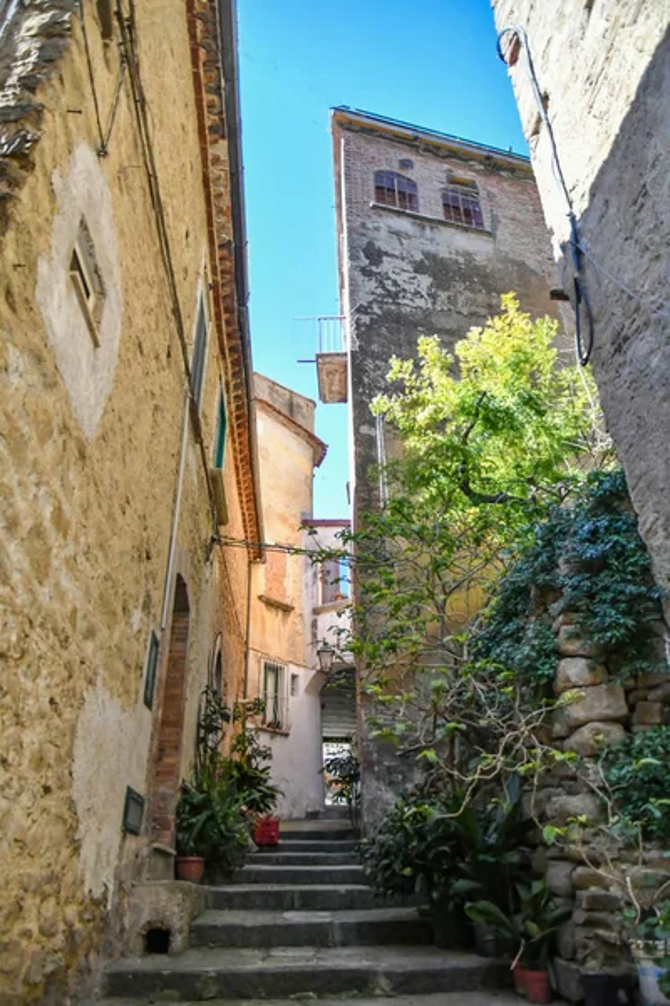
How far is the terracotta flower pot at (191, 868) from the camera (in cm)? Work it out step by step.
Endpoints: (174, 869), (204, 869)
Real span: about 24.4 cm
Apparent span = 204 - 174 = 30 px
Focal length: about 680 px
Depth = focal length * real span / apparent span = 680 * 24.4 / 30 = 553.1 cm
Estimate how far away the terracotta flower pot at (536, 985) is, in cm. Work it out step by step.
Endpoints: (536, 969), (536, 1005)
Real span: about 20.8 cm
Apparent span = 1005 - 969 = 36 px
Depth = focal length * real span / apparent span = 680 * 20.8 / 36 = 392.9 cm
